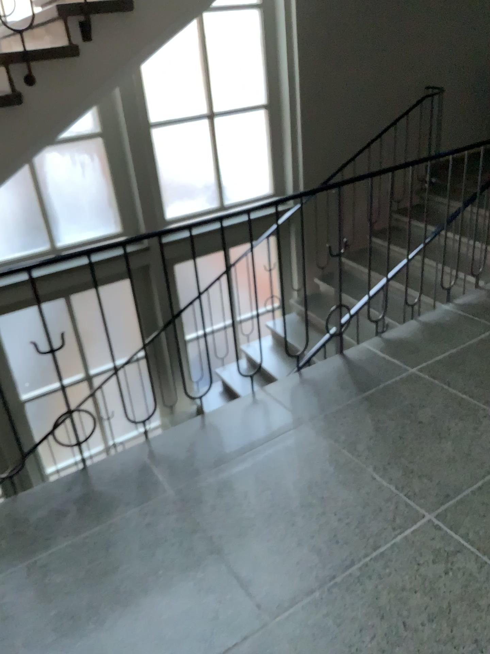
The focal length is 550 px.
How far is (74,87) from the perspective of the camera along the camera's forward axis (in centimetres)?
252

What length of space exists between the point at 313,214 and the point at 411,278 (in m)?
0.89

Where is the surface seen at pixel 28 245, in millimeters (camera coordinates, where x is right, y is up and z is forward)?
(-1781, 615, 4535)

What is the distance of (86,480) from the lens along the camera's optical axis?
2.26 m

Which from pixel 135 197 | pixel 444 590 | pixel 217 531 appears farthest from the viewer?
pixel 135 197

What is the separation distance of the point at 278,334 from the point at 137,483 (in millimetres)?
990

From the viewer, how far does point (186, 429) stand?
2500mm

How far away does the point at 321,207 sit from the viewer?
2.63 metres

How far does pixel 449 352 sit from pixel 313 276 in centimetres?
83

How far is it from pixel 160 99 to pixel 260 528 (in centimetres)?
390

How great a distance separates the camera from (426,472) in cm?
210

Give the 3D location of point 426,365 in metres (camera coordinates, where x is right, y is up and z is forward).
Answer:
(0.92, -0.23, 2.78)

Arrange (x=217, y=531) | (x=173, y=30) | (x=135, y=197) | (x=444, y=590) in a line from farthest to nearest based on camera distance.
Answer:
(x=135, y=197) > (x=173, y=30) > (x=217, y=531) > (x=444, y=590)

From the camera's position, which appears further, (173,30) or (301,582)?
(173,30)

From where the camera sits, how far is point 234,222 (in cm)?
236

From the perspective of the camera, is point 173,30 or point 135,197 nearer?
point 173,30

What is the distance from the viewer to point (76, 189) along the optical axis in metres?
4.63

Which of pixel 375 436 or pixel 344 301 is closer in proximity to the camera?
pixel 375 436

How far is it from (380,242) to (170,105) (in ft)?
8.87

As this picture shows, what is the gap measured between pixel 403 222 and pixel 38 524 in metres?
2.25

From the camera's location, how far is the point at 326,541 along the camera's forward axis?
186 centimetres

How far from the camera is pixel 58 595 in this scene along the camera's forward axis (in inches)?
70.1

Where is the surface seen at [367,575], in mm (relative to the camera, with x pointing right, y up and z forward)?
(389, -802, 1730)
